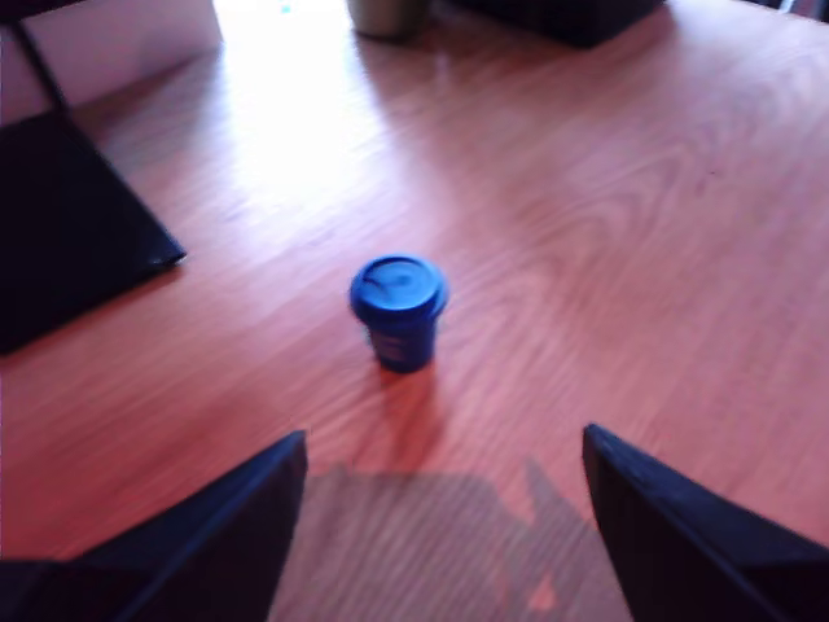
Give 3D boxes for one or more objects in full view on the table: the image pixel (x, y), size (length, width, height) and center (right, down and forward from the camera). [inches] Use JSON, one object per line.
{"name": "blue cup with lid", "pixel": [400, 299], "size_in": [1.3, 1.2, 1.7], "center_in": [-0.2, 0.2, 8.9]}

